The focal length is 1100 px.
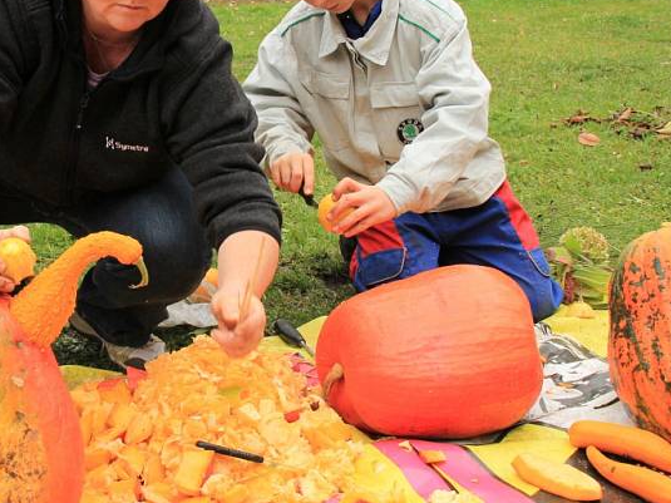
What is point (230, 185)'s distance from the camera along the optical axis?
8.33 feet

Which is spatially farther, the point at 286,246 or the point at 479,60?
the point at 479,60

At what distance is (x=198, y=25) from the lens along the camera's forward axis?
2.65 metres

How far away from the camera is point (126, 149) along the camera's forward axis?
284 centimetres

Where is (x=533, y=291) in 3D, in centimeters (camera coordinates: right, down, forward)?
(65, 13, 369)

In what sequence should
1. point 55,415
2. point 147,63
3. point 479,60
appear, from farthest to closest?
point 479,60 > point 147,63 > point 55,415

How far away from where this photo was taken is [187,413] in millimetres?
2534

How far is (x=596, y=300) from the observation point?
391cm

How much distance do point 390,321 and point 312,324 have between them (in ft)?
2.61

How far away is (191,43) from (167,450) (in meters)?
0.96

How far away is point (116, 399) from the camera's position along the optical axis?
8.85ft

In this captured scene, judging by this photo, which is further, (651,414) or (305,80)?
(305,80)

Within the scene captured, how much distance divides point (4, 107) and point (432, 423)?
1.29m

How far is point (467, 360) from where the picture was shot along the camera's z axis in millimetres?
2733

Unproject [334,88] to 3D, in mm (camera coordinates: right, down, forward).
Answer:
(-4, -537, 3617)

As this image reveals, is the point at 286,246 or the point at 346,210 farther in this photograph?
the point at 286,246

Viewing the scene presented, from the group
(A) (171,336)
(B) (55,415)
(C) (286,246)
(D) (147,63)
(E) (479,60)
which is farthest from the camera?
(E) (479,60)

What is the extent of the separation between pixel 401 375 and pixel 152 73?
0.95 m

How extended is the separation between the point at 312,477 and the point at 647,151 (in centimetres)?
394

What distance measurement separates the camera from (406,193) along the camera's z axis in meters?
3.14

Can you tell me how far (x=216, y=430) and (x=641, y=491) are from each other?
0.96 m

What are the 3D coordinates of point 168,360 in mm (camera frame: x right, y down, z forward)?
(-417, 273, 2748)

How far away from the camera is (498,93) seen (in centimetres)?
733
